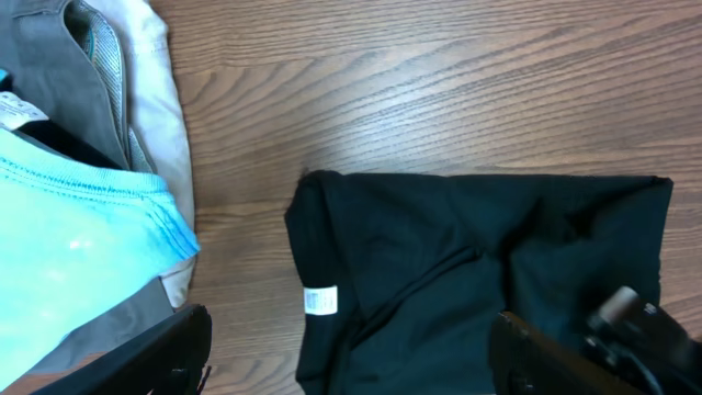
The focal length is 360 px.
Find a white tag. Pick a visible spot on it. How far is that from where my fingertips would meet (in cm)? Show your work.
Where the fingertips would meet: at (348, 324), depth: about 9.5 cm
White tag: at (320, 296), depth: about 34.2 cm
Forward = object depth - fingertip depth = 34.2 - 9.5 = 24.7 cm
Right of the fingertips: about -2.9 cm
Down from the fingertips: about 6.1 cm
Total distance = sqrt(forward^2 + right^2 + down^2) = sqrt(24.7^2 + (-2.9)^2 + 6.1^2) = 25.6 cm
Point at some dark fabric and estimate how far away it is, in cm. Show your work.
Pixel: (442, 250)
Edge pixels: (303, 283), (658, 283)
Span in pixels = 658 - 303 = 355 px
Real span: about 35.0 cm
Depth = focal length * real span / span in pixels = 360 * 35.0 / 355 = 35.5 cm
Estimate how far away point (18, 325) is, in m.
0.222
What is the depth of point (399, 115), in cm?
33.6
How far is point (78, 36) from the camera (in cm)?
25.5
